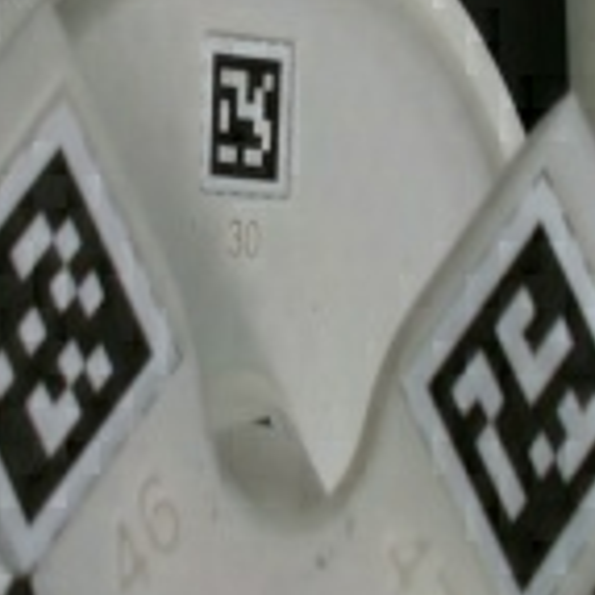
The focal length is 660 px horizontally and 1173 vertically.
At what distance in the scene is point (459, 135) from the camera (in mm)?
193

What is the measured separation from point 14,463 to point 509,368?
0.205 ft

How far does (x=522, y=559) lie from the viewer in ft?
0.272

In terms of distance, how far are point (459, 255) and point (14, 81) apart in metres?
0.059

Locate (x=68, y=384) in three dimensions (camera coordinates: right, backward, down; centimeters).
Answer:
(-2.9, -8.2, 0.6)

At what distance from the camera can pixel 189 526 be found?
8.1 centimetres

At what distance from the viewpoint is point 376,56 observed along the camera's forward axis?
0.635 feet

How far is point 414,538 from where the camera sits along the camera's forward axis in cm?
8.3

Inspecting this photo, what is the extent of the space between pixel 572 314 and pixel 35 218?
68mm

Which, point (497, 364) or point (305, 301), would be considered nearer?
point (497, 364)

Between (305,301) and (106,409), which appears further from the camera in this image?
(305,301)

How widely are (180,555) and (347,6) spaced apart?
13.2 centimetres

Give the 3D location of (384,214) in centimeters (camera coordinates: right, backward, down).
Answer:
(2.6, -19.7, -1.4)

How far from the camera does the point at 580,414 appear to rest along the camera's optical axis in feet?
0.274

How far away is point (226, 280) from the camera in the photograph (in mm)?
193

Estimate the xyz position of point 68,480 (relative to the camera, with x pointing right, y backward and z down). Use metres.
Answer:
(-0.029, -0.081, 0.013)

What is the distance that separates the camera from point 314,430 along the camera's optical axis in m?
0.197

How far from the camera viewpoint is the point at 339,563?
0.083 metres

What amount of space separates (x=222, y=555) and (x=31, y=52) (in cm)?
4.3

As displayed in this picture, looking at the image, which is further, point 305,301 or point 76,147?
point 305,301
